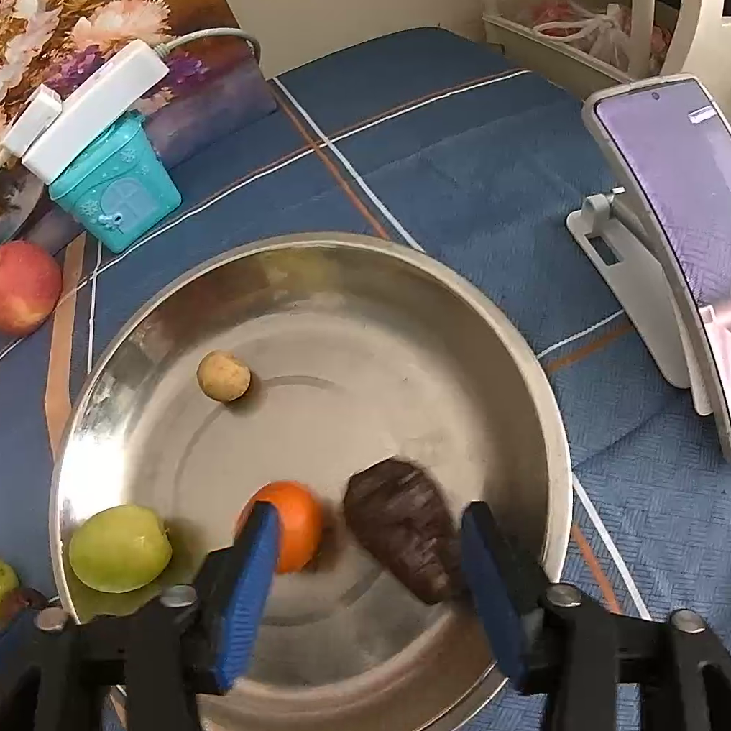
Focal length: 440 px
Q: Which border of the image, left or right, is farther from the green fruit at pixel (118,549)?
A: right
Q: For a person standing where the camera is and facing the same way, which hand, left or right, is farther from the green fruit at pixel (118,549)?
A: right
